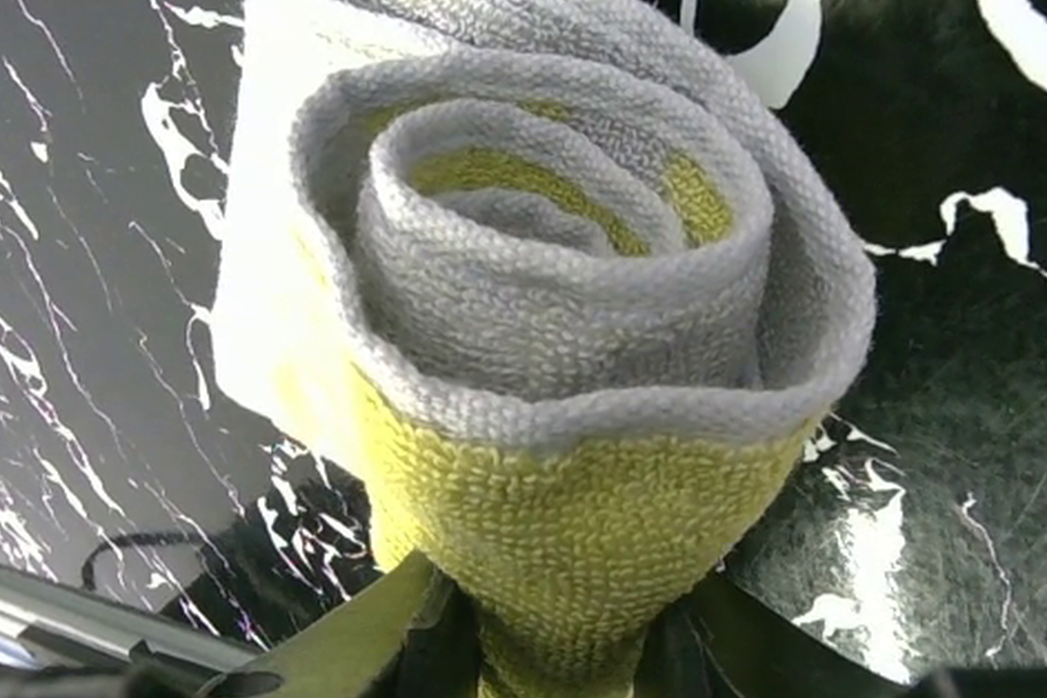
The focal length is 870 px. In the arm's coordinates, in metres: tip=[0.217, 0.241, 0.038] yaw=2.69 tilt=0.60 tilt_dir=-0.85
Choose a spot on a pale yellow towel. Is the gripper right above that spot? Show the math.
Pale yellow towel: at (514, 201)
Spot straight below the gripper: (635, 431)
Error right in the image ≈ -0.005 m
Error up in the image ≈ 0.058 m
Image right, in the arm's axes = (cos(yaw), sin(yaw)) = (cos(2.69), sin(2.69)) = (-0.900, 0.436)
Image up, in the arm's axes = (-sin(yaw), cos(yaw)) = (-0.436, -0.900)
Move = error right · image right + error up · image up = -0.005 · (-0.900, 0.436) + 0.058 · (-0.436, -0.900) = (-0.021, -0.054) m
Target = tip + move = (0.217, 0.241) + (-0.021, -0.054) = (0.196, 0.187) m
Distance to move = √((-0.021)² + (-0.054)²) = 0.058 m
Lined up (within 0.02 m)? 0.058 ≥ 0.02, so no
